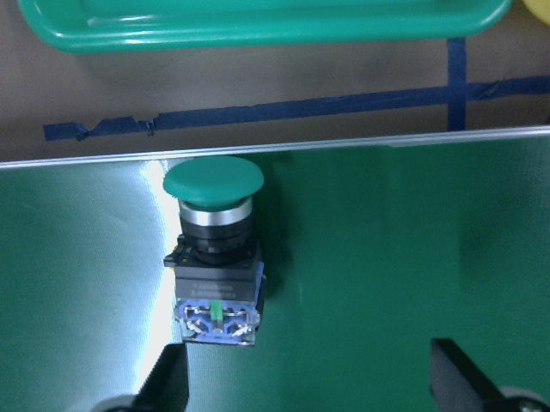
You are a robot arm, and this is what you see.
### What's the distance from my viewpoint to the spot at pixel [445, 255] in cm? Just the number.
18.1

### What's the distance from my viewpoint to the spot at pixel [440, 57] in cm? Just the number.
22.2

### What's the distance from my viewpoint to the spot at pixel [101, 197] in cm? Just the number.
18.6

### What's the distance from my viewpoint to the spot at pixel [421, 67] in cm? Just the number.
22.4

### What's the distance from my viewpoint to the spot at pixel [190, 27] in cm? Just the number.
20.5

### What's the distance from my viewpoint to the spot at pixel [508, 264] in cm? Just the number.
18.0

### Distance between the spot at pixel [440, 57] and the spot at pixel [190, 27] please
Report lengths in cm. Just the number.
13.7

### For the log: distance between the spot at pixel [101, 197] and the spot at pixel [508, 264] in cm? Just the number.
18.8

